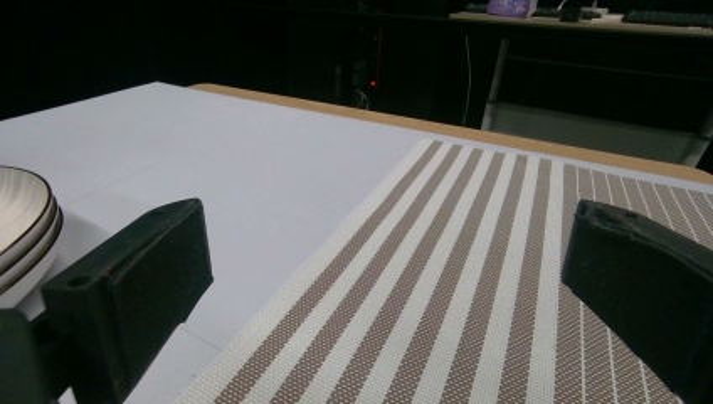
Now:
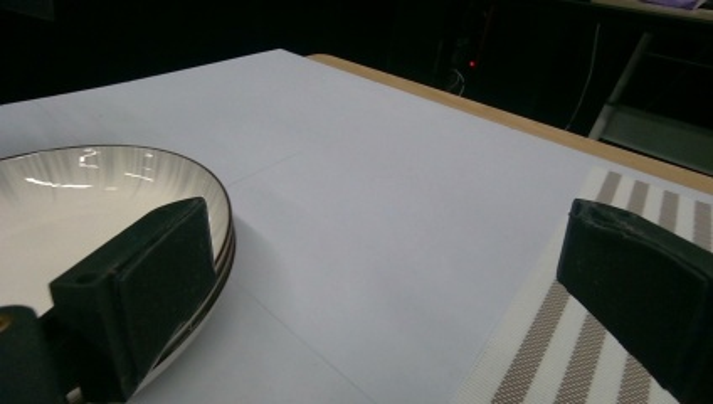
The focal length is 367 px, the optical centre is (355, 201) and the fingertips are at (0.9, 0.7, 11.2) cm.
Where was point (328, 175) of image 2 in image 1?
[183, 177]
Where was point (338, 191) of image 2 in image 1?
[189, 187]
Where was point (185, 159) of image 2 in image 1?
[15, 169]
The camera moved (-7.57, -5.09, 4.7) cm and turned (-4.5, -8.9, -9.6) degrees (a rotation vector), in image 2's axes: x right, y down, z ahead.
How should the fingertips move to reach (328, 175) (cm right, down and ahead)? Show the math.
Same point in image 1: (183, 177)
Lens distortion: small
With the camera's turn undone = (183, 177) rotated by (4.5, 8.9, 9.6) degrees = (255, 128)
Parallax in x = 255 - 328 = -73 px
Pixels from centre = 255 - 355 = -100 px
Depth = (focal length × move right - pixels from centre × move ahead) / parallax = (367 × (-7.57) - (-100) × 4.7) / (-73) = (-2778.19 - (-470)) / (-73) = -2308.19 / (-73) = 31.6 cm
Right of the camera = (x - centre x) × depth / focal length = (328 - 355) × 31.6 / 367 = -2.3 cm
Down from the camera = (y - centre y) × depth / focal length = (175 - 201) × 31.6 / 367 = -2.2 cm
From the fingertips = (right, down, depth) - fingertips = (-2.3, -2.2, 31.6) - (0.9, 0.7, 11.2) = (-3.2, -2.9, 20.4) cm
If I closed now, would that point be between the fingertips? no
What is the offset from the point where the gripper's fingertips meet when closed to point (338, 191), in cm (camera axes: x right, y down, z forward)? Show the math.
Same point in image 1: (189, 187)
Lens distortion: small
With the camera's turn undone = (189, 187) rotated by (4.5, 8.9, 9.6) degrees = (259, 138)
Parallax in x = 259 - 338 = -79 px
Pixels from centre = 259 - 355 = -96 px
Depth = (focal length × move right - pixels from centre × move ahead) / parallax = (367 × (-7.57) - (-96) × 4.7) / (-79) = (-2778.19 - (-451.2)) / (-79) = -2326.99 / (-79) = 29.5 cm
Right of the camera = (x - centre x) × depth / focal length = (338 - 355) × 29.5 / 367 = -1.4 cm
Down from the camera = (y - centre y) × depth / focal length = (191 - 201) × 29.5 / 367 = -0.8 cm
From the fingertips = (right, down, depth) - fingertips = (-1.4, -0.8, 29.5) - (0.9, 0.7, 11.2) = (-2.3, -1.5, 18.3) cm
If I closed now, would that point be between the fingertips? no
